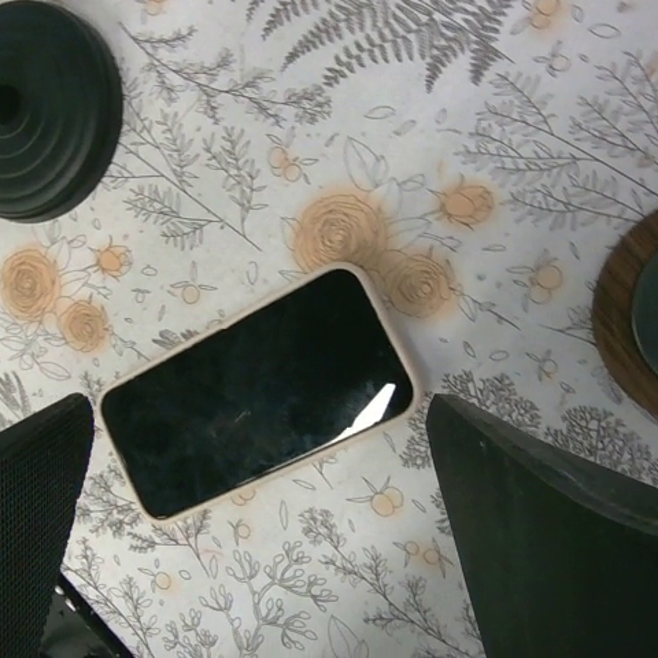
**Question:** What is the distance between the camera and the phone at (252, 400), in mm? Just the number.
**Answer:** 272

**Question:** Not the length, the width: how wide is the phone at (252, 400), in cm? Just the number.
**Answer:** 7.0

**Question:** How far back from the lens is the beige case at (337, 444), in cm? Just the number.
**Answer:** 25.9

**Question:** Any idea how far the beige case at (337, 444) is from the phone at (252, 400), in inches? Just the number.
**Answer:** 1.7

